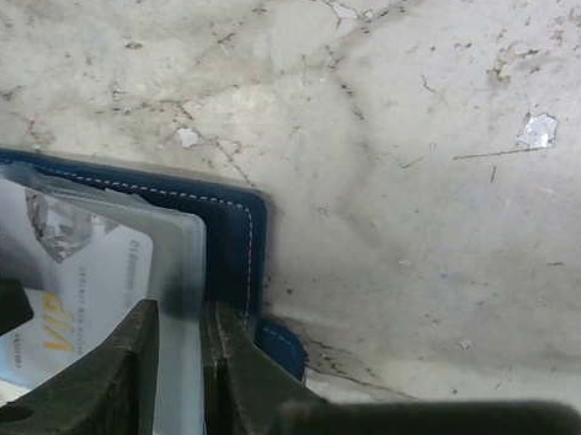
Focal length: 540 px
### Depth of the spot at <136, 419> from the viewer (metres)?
Approx. 0.092 metres.

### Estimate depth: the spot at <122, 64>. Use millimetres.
Approx. 140 millimetres.

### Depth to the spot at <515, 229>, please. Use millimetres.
Approx. 134 millimetres.

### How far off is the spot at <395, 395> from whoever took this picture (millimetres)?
Approx. 163 millimetres.

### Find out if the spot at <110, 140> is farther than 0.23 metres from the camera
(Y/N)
N.

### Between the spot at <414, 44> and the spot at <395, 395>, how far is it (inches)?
Approx. 3.9 inches.

